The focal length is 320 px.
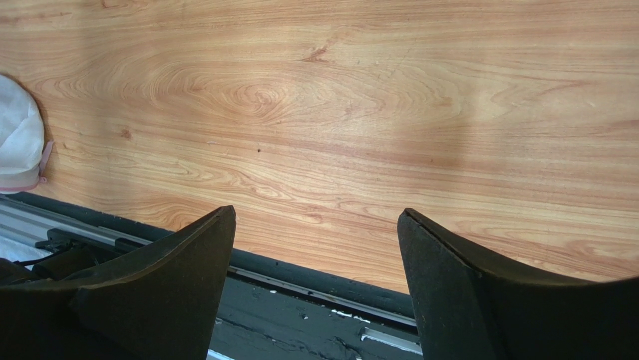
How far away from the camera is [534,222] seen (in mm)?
236

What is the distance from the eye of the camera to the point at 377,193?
0.915ft

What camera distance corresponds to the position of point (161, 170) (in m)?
0.378

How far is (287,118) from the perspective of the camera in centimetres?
29.5

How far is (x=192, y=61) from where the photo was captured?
1.054 feet

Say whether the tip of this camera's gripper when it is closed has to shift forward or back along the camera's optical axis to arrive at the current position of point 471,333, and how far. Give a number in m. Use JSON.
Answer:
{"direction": "back", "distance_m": 0.072}

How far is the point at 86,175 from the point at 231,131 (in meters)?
0.263

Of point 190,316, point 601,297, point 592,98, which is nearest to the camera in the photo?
point 601,297

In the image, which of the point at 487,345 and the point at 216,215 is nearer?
the point at 487,345

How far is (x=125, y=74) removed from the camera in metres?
0.363

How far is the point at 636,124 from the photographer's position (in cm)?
20.0

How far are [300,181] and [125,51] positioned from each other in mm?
248

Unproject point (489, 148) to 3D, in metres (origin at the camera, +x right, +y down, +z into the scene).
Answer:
(0.128, -0.022, 0.236)

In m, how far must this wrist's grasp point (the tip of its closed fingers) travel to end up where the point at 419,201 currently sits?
0.145

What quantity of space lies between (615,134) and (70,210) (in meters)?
0.639

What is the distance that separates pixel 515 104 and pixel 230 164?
25.6 cm

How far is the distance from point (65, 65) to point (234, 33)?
0.862ft

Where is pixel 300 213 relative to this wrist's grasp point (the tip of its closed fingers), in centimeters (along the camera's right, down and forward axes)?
(-1.4, 1.6, 16.6)

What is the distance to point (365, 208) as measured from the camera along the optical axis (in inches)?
11.29

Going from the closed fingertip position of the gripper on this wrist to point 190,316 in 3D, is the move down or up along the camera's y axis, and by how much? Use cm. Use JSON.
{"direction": "down", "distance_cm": 2.6}

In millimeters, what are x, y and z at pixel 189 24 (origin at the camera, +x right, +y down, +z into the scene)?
(-122, -150, 311)

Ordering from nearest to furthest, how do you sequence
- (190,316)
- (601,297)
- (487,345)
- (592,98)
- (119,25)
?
(601,297), (487,345), (190,316), (592,98), (119,25)

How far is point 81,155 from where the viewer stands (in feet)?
1.422

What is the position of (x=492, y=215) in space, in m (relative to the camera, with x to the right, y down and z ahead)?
(0.137, 0.028, 0.246)

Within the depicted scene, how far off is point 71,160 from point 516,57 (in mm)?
533

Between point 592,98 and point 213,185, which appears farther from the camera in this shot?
point 213,185

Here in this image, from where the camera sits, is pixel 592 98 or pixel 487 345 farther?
pixel 592 98
